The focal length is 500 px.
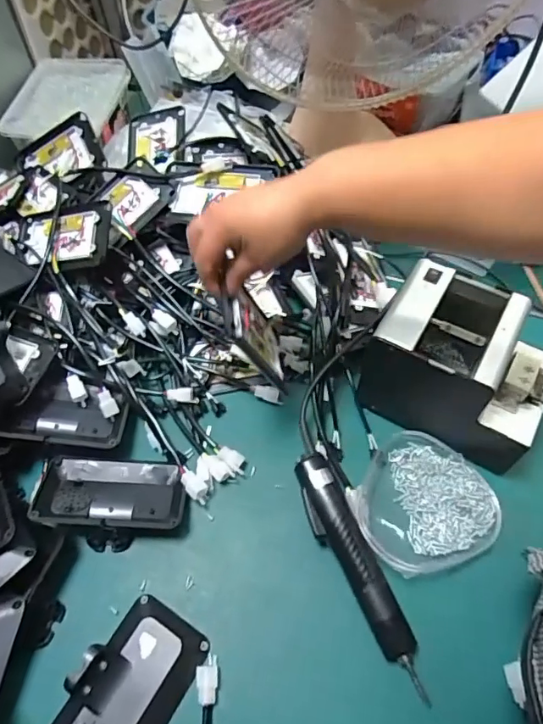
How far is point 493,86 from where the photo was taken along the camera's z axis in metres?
0.81

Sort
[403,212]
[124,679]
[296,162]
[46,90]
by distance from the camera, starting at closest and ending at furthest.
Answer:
[403,212]
[124,679]
[296,162]
[46,90]

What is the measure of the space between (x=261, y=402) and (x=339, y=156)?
0.33 metres

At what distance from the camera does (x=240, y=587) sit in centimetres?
52.1

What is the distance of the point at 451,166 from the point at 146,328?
0.41 metres

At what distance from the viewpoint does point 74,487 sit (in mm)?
558

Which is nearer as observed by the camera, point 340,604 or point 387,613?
point 387,613

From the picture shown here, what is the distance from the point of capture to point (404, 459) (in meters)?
0.57

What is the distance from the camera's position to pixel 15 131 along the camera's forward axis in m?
0.78

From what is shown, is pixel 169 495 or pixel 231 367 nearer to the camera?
pixel 169 495

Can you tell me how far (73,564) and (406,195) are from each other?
0.49m

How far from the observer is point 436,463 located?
0.57 m

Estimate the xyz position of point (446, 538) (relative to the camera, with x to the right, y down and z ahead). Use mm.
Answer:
(181, 183, 527)

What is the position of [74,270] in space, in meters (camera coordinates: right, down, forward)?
(-0.256, -0.118, 0.637)

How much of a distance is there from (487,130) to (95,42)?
919mm

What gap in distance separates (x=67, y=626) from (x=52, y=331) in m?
0.33

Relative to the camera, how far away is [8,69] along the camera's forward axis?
1.02 meters

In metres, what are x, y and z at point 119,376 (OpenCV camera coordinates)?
(-0.190, 0.018, 0.613)

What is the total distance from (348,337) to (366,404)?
88 millimetres

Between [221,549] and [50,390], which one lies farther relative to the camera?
[50,390]

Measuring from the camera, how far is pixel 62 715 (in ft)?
1.45

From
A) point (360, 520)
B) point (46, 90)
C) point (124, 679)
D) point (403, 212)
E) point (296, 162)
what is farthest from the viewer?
point (46, 90)

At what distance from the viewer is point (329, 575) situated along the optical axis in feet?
1.77
